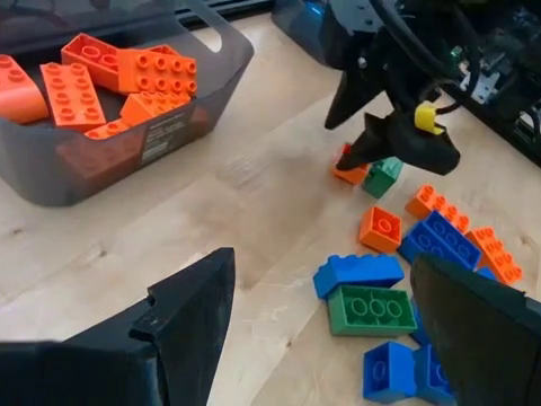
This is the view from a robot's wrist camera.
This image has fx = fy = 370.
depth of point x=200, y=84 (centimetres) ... 35
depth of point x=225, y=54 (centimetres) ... 31
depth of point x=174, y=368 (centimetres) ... 7
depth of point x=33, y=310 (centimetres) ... 21
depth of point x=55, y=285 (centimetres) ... 22
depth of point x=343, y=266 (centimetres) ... 27
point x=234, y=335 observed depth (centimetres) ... 24
